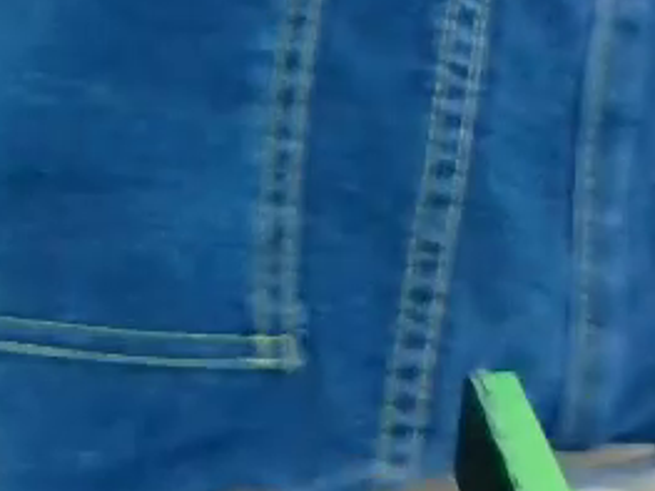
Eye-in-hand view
The photo places the spot at pixel column 1, row 377 at a depth of twenty centimetres.
Seen from the camera, the spot at pixel column 591, row 439 lies at a depth of twenty-three centimetres.
The segment joining the spot at pixel column 591, row 439 and the spot at pixel column 631, row 93 has a length of nine centimetres.
Taking depth into account, the spot at pixel column 297, row 345 and the spot at pixel column 225, row 145 are five centimetres apart.
Straight-line distance, the spot at pixel column 1, row 377 to the spot at pixel column 190, row 337: five centimetres.
The photo places the spot at pixel column 297, row 345 at a depth of twenty-two centimetres.
The distance between the lens and the spot at pixel column 631, row 93 is twenty-two centimetres.
In camera coordinates, the spot at pixel column 623, row 195 has a depth of twenty-two centimetres.
